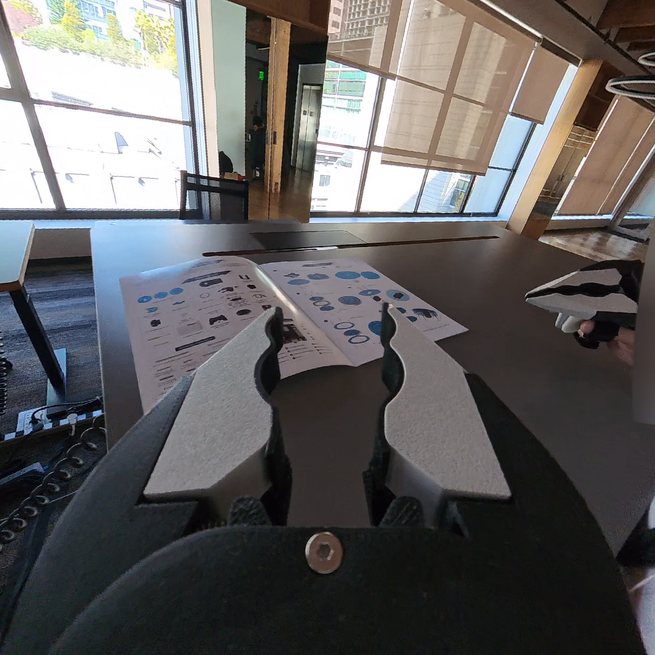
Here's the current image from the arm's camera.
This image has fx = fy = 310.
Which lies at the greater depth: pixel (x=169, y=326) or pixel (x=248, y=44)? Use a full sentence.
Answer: In this photo, of pixel (x=169, y=326) and pixel (x=248, y=44), the more distant one is pixel (x=248, y=44).
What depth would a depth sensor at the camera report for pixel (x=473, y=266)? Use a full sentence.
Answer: Pixel (x=473, y=266) sits 0.70 m from the camera.
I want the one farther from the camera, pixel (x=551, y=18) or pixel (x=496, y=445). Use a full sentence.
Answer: Between pixel (x=551, y=18) and pixel (x=496, y=445), the more distant from the lens is pixel (x=551, y=18).
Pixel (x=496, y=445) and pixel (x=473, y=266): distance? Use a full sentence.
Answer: From pixel (x=496, y=445) to pixel (x=473, y=266) it is 0.72 m.
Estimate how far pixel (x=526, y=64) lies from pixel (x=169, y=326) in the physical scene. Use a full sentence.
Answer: Measured point to point, pixel (x=169, y=326) and pixel (x=526, y=64) are 6.28 m apart.
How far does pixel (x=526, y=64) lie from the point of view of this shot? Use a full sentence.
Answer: From the look of it, pixel (x=526, y=64) is 4.44 m from the camera.
